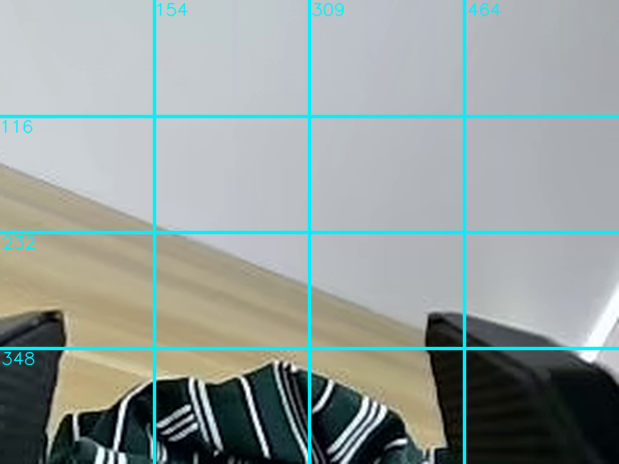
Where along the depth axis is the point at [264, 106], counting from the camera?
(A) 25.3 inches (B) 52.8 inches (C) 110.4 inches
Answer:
(A)
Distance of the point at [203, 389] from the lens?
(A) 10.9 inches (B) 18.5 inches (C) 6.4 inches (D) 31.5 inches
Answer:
(A)
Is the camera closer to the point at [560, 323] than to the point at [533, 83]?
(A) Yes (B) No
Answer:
(B)
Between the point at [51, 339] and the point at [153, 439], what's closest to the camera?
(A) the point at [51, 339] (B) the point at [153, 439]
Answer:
(A)
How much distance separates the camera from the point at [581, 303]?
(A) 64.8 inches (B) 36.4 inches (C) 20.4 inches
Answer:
(B)
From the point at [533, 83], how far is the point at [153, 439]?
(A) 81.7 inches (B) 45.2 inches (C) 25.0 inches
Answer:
(C)
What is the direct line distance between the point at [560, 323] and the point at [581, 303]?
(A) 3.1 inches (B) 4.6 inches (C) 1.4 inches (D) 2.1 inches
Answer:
(C)
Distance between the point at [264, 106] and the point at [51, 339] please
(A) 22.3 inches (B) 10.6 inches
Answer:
(A)
